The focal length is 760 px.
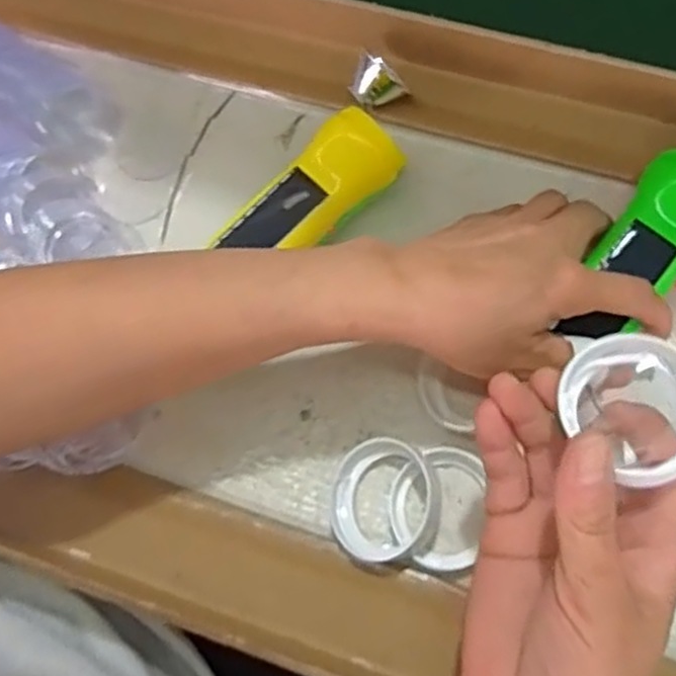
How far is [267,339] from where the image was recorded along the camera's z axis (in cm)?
31.9

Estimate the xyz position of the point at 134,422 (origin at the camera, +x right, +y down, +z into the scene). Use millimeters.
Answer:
(-106, 41, 428)

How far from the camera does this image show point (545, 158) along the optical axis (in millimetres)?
431

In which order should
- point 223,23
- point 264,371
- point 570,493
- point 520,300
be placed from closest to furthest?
point 570,493
point 520,300
point 264,371
point 223,23

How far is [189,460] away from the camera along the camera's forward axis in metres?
0.417

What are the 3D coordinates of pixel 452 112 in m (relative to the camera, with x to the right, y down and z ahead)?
(0.071, -0.139, 0.445)

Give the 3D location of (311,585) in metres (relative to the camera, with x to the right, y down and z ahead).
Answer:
(-0.011, 0.115, 0.396)

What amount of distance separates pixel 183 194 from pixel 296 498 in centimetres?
19.0

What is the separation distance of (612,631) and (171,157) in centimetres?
35.1

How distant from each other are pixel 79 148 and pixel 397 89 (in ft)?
0.661

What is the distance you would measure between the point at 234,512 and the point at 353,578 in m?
0.068

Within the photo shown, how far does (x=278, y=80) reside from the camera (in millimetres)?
492

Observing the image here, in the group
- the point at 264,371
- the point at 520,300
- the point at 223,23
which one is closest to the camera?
the point at 520,300

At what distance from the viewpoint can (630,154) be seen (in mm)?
423

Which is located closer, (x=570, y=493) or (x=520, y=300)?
(x=570, y=493)

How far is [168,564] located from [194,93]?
0.274 meters

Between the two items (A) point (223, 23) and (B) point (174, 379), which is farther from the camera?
(A) point (223, 23)

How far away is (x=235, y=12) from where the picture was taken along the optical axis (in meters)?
0.462

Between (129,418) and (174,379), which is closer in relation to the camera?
(174,379)

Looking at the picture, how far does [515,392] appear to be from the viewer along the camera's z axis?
0.981 feet

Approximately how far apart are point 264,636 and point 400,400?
0.126 meters

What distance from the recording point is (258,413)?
41.9 centimetres

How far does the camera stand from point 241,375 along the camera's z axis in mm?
428
